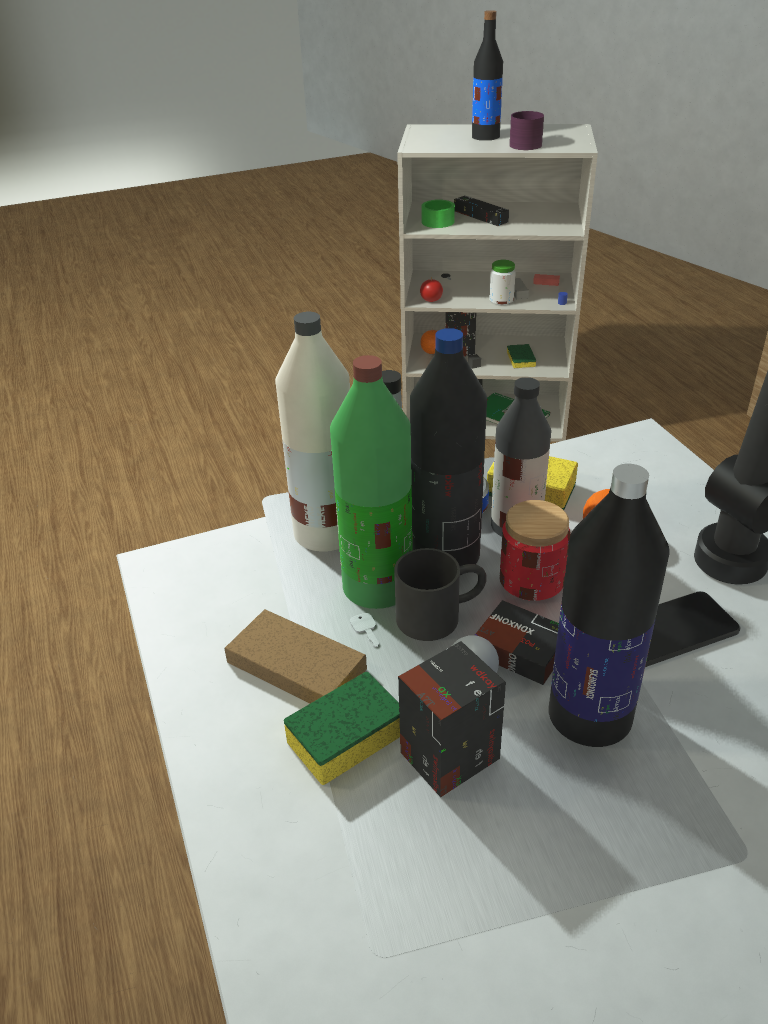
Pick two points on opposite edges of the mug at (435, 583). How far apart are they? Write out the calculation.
True size: about 10.5 cm
Edge pixels: (414, 638), (448, 553)
Apparent size = sqrt((448 - 414)^2 + (638 - 553)^2) = 92 px
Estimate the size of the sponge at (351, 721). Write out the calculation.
True size: about 11.3 cm
Edge pixels: (298, 755), (392, 696)
Apparent size = sqrt((392 - 298)^2 + (755 - 696)^2) = 111 px
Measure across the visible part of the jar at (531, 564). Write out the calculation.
True size: about 11.9 cm
Edge pixels: (527, 599), (540, 500)
Apparent size = sqrt((540 - 527)^2 + (599 - 500)^2) = 100 px
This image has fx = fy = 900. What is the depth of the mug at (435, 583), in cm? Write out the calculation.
Depth = focal length * true size / apparent size = 900 * 10.5 / 92 = 102.7 cm
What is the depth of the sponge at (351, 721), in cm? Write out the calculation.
Depth = focal length * true size / apparent size = 900 * 11.3 / 111 = 91.6 cm
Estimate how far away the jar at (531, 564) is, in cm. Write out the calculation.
Depth = focal length * true size / apparent size = 900 * 11.9 / 100 = 107.1 cm
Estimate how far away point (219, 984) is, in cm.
74.0
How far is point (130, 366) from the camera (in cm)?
331.2
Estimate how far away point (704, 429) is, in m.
2.860
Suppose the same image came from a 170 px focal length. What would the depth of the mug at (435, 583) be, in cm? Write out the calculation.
Depth = focal length * true size / apparent size = 170 * 10.5 / 92 = 19.4 cm
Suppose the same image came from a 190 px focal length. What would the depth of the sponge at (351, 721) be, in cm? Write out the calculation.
Depth = focal length * true size / apparent size = 190 * 11.3 / 111 = 19.3 cm
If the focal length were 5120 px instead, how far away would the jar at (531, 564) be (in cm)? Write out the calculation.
Depth = focal length * true size / apparent size = 5120 * 11.9 / 100 = 609.3 cm
